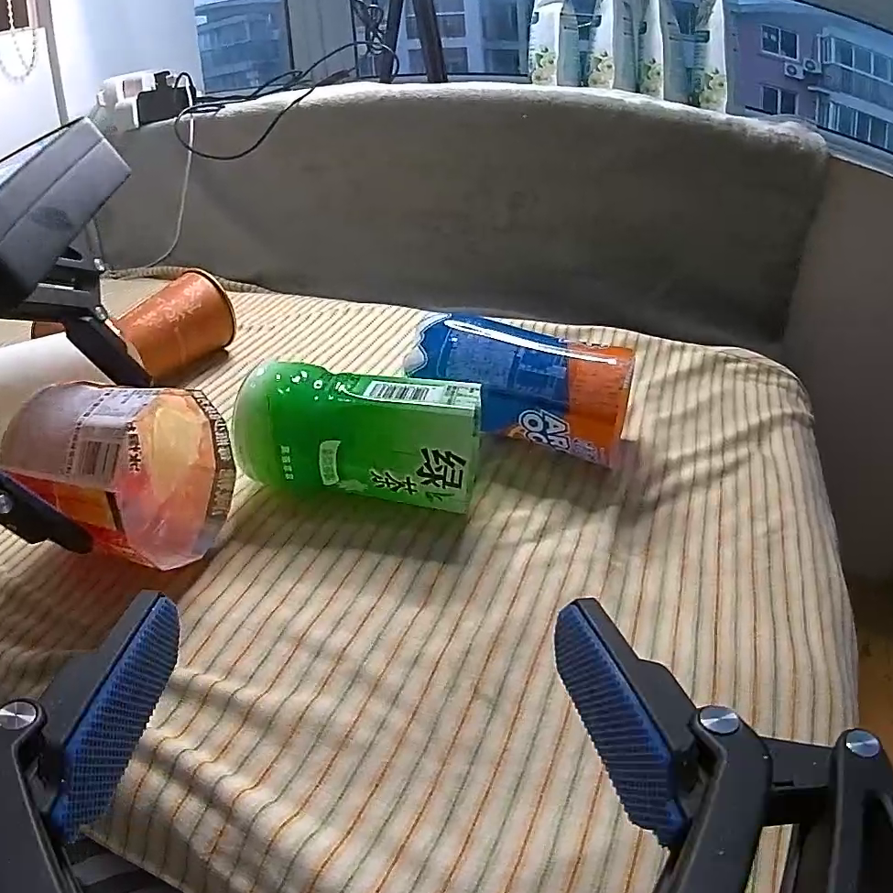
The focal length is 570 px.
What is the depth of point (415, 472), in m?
0.251
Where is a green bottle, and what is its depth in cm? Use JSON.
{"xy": [305, 425], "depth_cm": 26.0}
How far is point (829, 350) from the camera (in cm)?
36.5
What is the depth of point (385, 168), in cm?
47.5
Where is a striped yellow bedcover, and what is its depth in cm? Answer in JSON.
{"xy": [366, 764], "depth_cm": 17.5}
